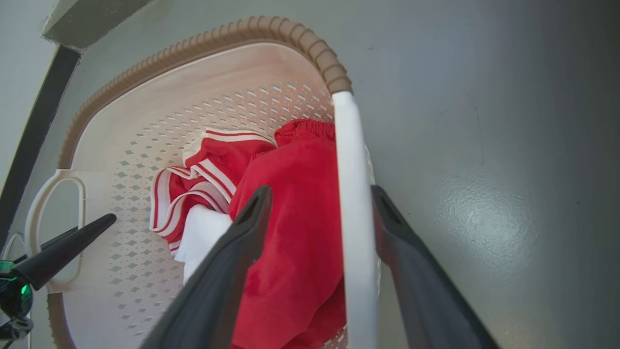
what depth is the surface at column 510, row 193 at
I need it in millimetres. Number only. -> 194
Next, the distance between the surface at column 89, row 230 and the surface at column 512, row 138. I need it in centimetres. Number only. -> 39.7
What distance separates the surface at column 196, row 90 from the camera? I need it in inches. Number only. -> 7.5
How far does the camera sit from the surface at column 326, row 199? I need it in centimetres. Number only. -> 17.8
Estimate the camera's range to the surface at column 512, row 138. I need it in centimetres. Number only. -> 19.7
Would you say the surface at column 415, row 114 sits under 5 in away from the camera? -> no
